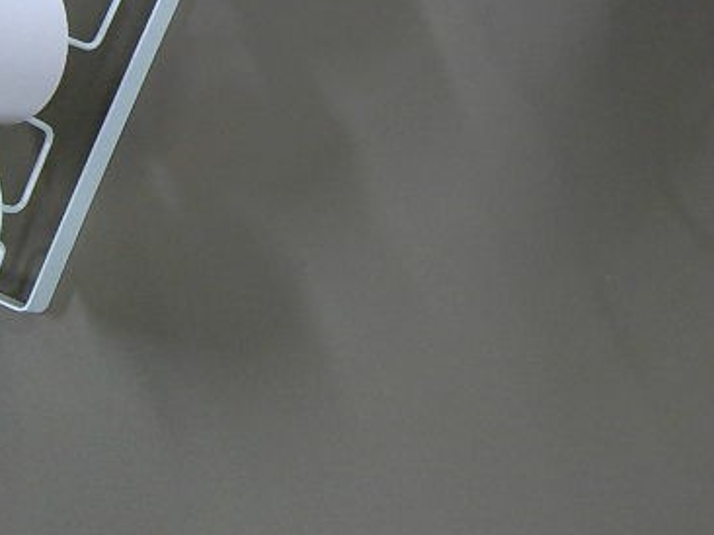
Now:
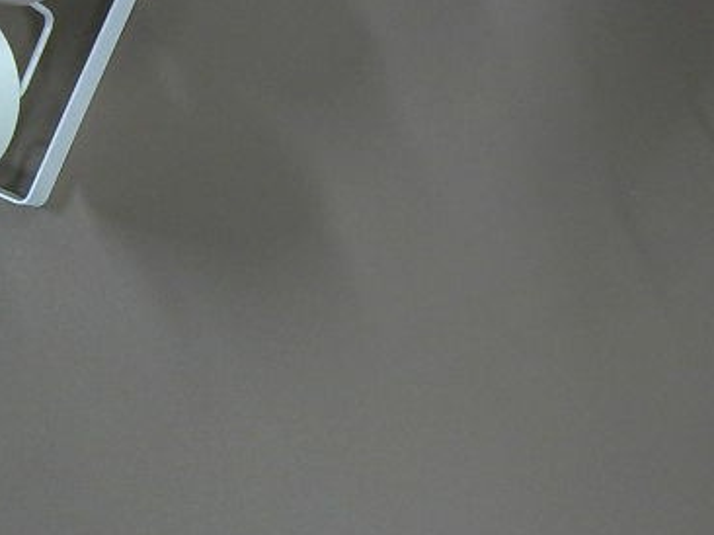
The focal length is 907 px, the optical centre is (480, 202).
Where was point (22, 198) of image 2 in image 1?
[23, 305]
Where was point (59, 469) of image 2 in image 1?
out of view
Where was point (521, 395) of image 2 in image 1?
[504, 489]
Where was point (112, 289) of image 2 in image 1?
[106, 391]
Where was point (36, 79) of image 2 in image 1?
[37, 190]
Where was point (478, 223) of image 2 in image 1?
[456, 314]
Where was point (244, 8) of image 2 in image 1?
[229, 114]
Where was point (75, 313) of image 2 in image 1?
[72, 415]
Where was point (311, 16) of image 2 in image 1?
[291, 118]
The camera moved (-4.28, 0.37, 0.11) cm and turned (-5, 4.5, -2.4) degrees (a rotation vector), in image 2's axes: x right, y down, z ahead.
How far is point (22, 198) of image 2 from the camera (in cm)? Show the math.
Same point in image 1: (23, 305)
Lens distortion: small
Without the rotation = (23, 305) rotated by (5, -4.5, 2.4) degrees = (-70, 207)
Parallax in x = -70 - 22 = -92 px
Pixels from centre = -70 - 480 = -550 px
Depth = (focal length × move right - pixels from centre × move ahead) / parallax = (907 × (-4.28) - (-550) × 0.11) / (-92) = (-3881.96 - (-60.5)) / (-92) = -3821.46 / (-92) = 41.5 cm
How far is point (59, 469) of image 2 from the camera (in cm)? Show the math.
Same point in image 1: out of view, so can't triangulate
Depth by eye ≈ 40.7 cm
